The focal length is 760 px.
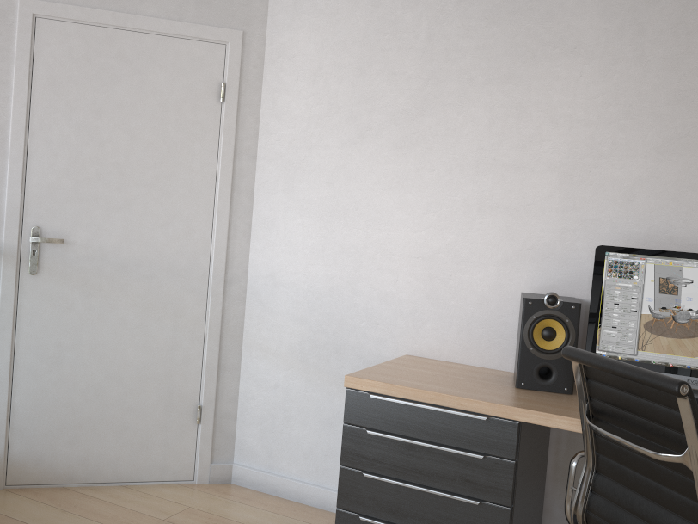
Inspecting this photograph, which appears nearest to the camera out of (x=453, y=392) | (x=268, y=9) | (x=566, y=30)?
(x=453, y=392)

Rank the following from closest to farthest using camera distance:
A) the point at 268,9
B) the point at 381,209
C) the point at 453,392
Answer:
the point at 453,392 → the point at 381,209 → the point at 268,9

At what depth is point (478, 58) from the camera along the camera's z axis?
3.11m

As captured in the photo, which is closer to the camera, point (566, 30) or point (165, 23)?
point (566, 30)

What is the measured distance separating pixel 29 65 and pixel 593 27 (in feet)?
7.61

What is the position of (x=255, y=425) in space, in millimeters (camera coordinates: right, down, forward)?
(-441, 771, 3601)

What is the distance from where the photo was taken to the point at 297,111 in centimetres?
348

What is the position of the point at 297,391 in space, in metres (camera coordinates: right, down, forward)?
(-0.24, 0.59, 3.50)

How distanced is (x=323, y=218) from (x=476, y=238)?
71 centimetres

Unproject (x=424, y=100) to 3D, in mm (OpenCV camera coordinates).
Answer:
(316, -681, 3210)

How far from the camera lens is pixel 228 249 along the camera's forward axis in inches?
140

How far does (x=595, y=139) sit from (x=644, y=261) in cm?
51

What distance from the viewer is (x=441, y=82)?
3.18 metres

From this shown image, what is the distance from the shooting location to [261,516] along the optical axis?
3.29 m

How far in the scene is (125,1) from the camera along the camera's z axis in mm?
3324

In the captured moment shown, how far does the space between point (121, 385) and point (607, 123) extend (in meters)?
2.35

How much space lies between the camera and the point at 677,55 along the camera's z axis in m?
2.79

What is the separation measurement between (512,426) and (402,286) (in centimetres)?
94

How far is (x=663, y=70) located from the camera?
2810 millimetres

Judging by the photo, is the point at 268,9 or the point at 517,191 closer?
the point at 517,191

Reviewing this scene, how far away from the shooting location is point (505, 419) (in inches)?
98.0

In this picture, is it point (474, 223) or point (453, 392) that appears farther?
point (474, 223)

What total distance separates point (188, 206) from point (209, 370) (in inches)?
30.6
